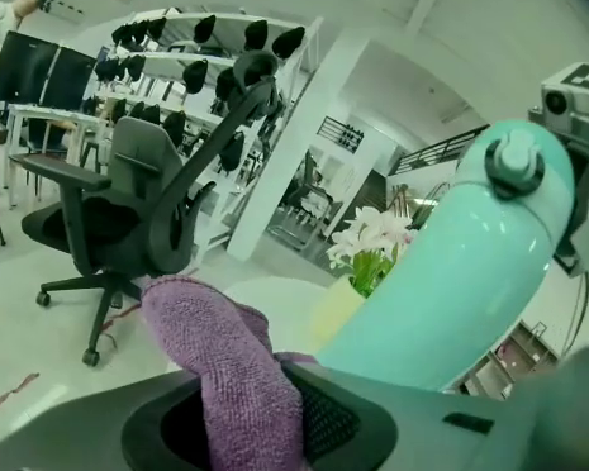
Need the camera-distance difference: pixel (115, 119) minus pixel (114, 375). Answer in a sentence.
The depth offset of pixel (115, 119) relative to pixel (114, 375) is 0.792 m.
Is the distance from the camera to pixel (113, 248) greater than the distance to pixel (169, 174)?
No
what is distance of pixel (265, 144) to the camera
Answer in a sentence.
Looking through the camera, pixel (265, 144) is about 1.374 m away.
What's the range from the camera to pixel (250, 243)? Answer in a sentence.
The image puts pixel (250, 243) at a depth of 1.885 m.
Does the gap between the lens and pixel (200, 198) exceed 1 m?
No
